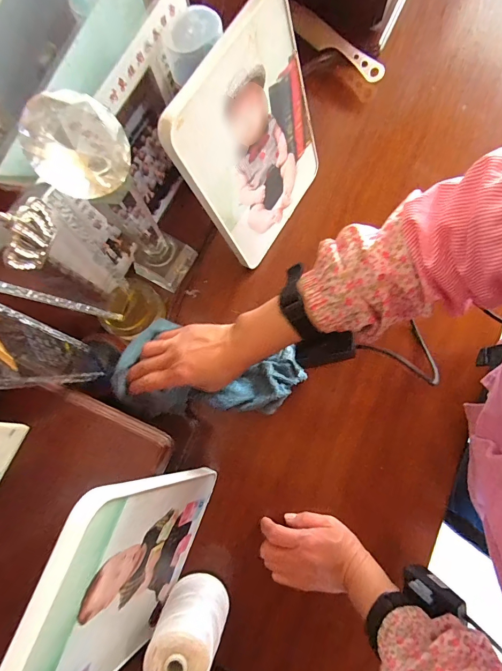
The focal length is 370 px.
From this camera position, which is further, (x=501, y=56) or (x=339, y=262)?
(x=501, y=56)

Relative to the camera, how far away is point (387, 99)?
22.67 inches

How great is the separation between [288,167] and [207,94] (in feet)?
0.61

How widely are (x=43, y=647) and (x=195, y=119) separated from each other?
43.1 cm

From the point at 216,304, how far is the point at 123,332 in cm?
13.6

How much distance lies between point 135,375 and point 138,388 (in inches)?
0.61

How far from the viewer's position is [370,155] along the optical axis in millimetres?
564

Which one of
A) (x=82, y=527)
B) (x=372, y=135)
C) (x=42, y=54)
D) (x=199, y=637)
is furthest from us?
(x=372, y=135)

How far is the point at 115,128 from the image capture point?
12.39 inches

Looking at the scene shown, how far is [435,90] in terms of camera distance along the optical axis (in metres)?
0.57

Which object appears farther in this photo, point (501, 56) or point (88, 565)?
point (501, 56)

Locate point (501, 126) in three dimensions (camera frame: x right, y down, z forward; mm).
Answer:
(396, -329, 551)

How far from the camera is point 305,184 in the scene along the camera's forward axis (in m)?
0.54

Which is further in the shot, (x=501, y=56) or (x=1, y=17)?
(x=501, y=56)

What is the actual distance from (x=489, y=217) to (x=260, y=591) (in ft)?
1.99

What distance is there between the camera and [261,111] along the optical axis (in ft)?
1.33

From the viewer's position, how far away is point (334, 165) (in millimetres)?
566

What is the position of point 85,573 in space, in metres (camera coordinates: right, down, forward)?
(-0.122, 0.177, 0.282)

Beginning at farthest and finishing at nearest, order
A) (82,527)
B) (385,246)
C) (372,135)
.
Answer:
(372,135), (385,246), (82,527)

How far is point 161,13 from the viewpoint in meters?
0.38

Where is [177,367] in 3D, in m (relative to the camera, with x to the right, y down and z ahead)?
(-0.078, 0.035, 0.405)

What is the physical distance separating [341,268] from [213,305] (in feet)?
0.83

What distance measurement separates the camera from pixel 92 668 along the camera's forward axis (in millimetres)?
342
